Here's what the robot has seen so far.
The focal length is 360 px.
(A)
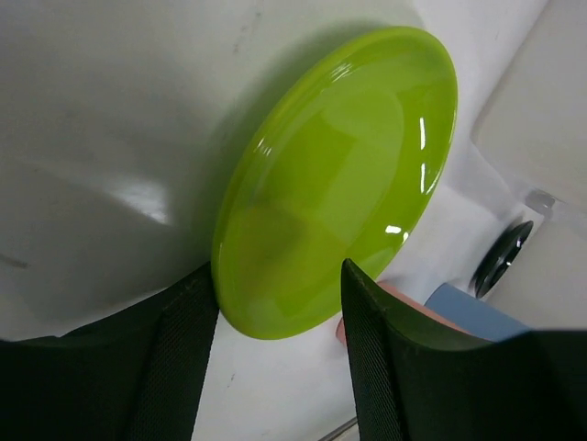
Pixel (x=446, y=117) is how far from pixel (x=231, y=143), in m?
0.118 m
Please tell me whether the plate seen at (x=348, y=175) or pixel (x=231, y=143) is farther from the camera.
the plate seen at (x=348, y=175)
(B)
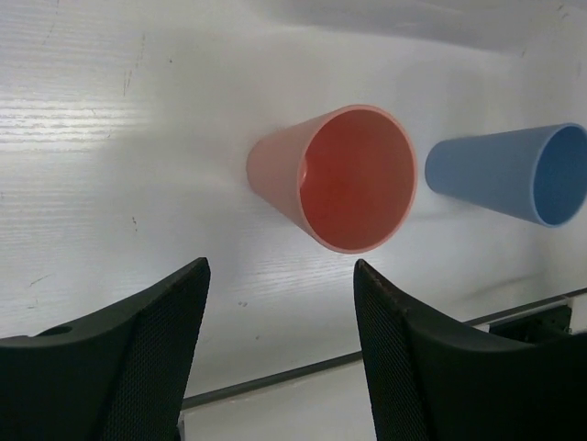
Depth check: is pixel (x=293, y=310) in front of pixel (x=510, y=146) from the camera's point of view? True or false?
false
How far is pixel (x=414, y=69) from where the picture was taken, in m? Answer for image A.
0.150 m
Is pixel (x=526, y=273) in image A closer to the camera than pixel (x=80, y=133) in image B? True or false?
false
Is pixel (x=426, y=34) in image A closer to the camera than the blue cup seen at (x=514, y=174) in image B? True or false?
true
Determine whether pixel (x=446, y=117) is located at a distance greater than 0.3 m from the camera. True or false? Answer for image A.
false
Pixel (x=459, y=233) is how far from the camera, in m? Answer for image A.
0.374 m
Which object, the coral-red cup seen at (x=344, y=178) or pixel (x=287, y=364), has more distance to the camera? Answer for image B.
pixel (x=287, y=364)
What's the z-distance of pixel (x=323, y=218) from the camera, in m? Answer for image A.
0.174 m
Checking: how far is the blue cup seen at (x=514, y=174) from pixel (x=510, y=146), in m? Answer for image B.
0.027 m
